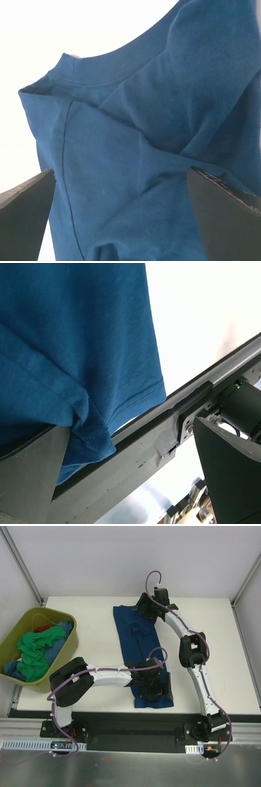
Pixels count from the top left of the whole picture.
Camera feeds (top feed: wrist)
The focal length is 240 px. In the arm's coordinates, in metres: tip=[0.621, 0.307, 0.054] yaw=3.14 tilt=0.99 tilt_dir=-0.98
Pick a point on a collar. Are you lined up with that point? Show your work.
Collar: pixel (104, 65)
Going straight down, the gripper lands at: (147, 166)
Error right in the image ≈ -0.056 m
Error up in the image ≈ 0.081 m
Image right, in the arm's axes = (cos(yaw), sin(yaw)) = (cos(3.14), sin(3.14)) = (-1.000, 0.002)
Image up, in the arm's axes = (-sin(yaw), cos(yaw)) = (-0.002, -1.000)
Move = error right * image right + error up * image up = -0.056 * (-1.000, 0.002) + 0.081 * (-0.002, -1.000) = (0.056, -0.081) m
Goal = tip + move = (0.621, 0.307) + (0.056, -0.081) = (0.677, 0.226) m
Length of the move = sqrt(0.056^2 + (-0.081)^2) = 0.098 m
Lined up (within 0.02 m)? 0.098 >= 0.02, so no
